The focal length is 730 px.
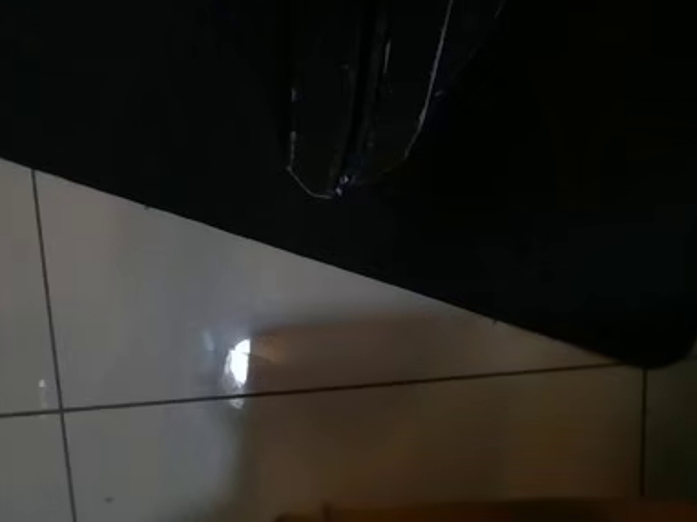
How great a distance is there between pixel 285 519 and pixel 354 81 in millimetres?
640

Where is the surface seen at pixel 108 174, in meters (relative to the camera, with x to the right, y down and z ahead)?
(-0.199, -0.072, 0.586)

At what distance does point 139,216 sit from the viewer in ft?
1.966

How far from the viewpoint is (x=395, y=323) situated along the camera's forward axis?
2.159 ft

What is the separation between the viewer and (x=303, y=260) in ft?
2.078

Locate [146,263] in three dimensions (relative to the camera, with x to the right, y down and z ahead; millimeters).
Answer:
(-172, 2, 606)

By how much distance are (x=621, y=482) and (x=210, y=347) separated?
1.411 ft

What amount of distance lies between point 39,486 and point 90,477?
1.77 inches

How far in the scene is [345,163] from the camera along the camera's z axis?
9.2 centimetres

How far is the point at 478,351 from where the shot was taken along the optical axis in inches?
26.71

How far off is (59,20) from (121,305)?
237 mm

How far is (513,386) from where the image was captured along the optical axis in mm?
691

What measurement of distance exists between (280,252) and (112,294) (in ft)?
0.487

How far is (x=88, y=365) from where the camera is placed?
0.606 metres

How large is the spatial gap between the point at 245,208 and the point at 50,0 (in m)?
0.228

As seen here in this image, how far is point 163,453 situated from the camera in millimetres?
631

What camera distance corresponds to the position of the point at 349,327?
650 millimetres

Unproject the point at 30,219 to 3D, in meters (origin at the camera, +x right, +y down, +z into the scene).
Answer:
(-0.264, -0.035, 0.580)
